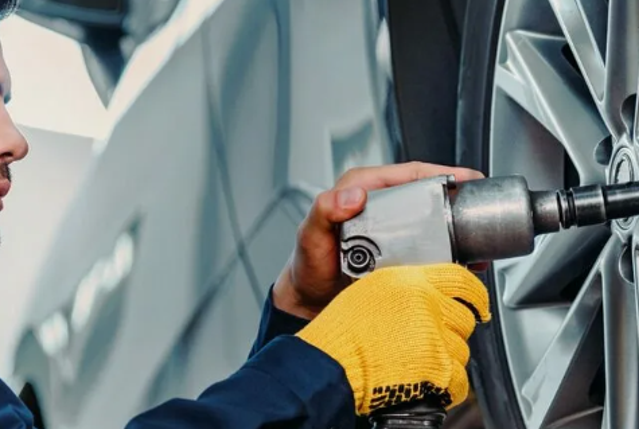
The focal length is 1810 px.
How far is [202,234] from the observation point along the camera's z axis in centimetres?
249

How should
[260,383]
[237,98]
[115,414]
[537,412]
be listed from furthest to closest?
[115,414] > [237,98] > [537,412] > [260,383]

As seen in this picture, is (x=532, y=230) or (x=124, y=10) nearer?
(x=532, y=230)

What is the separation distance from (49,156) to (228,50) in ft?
23.7

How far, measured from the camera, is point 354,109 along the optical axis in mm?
2031

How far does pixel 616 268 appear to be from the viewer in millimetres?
1613

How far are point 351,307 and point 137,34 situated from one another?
1612 millimetres

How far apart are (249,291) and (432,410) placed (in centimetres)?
83

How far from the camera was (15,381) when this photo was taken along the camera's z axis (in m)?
3.78

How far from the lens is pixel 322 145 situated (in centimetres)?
211

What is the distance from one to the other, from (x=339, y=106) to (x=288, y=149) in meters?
0.15

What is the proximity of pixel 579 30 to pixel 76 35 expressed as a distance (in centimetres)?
161

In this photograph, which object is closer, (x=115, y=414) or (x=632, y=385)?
(x=632, y=385)

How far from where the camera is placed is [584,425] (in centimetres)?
171

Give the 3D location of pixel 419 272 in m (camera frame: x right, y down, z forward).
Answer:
(0.08, 0.05, 1.51)

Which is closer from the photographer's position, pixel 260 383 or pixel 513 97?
pixel 260 383

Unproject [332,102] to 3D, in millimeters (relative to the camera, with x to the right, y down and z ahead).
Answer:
(15, -129, 2088)

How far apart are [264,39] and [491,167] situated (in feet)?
1.91

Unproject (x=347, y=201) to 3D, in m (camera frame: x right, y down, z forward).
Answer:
(0.02, -0.01, 1.59)

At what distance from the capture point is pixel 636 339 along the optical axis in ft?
5.20

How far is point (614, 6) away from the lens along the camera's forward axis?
61.6 inches

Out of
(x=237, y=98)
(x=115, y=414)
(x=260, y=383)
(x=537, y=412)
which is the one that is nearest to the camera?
(x=260, y=383)

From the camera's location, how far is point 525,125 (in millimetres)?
1765
